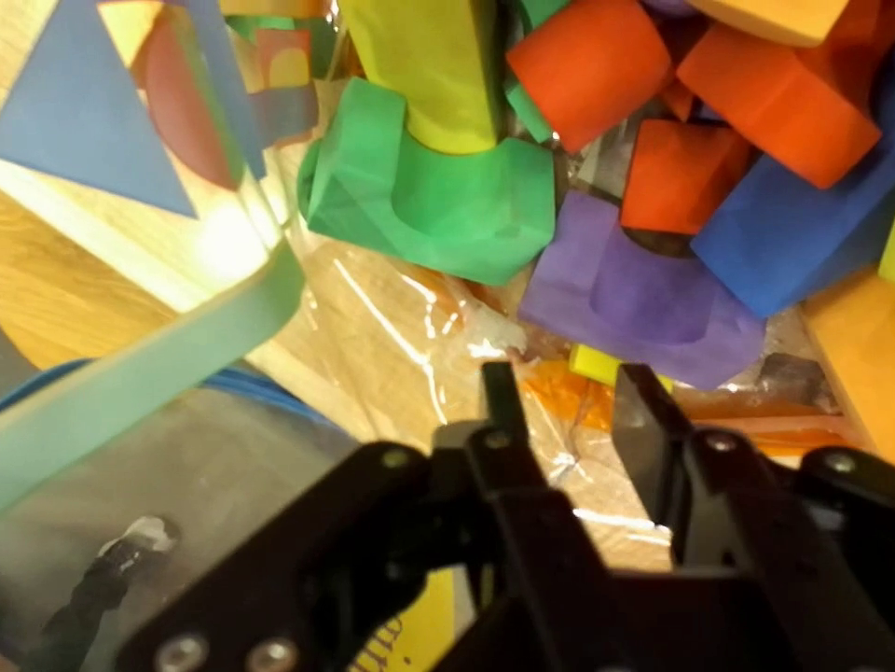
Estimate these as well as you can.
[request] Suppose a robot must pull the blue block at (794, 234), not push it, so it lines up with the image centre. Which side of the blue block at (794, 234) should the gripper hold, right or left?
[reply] left
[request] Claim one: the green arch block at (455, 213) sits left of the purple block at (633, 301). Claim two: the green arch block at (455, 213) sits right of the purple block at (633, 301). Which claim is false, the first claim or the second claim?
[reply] the second claim
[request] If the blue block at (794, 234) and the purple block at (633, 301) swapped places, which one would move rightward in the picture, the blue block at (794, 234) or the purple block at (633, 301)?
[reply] the purple block
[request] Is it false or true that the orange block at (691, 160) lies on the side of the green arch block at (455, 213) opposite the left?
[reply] true
